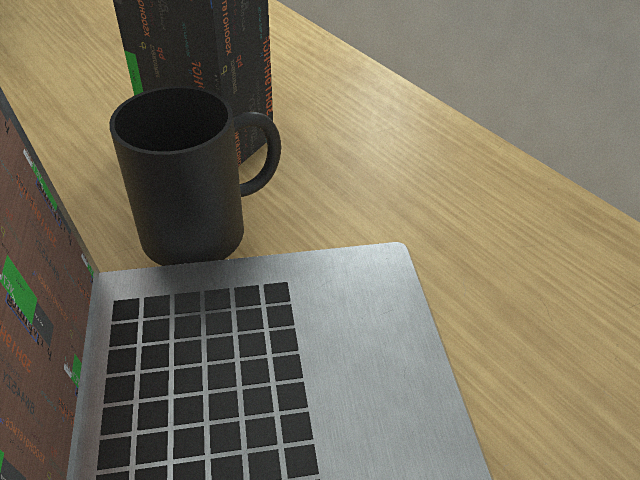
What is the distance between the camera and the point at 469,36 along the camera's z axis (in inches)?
32.69

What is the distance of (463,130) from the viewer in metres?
0.547

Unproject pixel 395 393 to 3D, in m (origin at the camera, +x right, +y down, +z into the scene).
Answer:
(0.043, 0.087, 0.342)

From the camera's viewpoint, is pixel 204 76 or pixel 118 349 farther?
pixel 204 76

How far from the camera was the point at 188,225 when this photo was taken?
39.2 centimetres

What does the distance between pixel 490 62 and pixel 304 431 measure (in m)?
0.649

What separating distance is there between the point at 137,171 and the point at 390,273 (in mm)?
175

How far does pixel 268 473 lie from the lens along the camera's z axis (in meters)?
0.307

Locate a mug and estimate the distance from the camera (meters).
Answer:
[189, 182], 0.368 meters

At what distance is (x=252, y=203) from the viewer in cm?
47.1

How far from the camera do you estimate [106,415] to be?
328 mm

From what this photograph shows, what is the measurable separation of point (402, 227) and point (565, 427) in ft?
0.587

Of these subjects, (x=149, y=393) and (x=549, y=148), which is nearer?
(x=149, y=393)

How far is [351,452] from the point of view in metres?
0.317

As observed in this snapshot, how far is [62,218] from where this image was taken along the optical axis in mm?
353

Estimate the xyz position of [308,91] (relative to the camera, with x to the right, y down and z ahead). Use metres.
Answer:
(-0.011, -0.144, 0.588)

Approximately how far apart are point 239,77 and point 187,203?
126 mm

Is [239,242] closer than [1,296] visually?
No
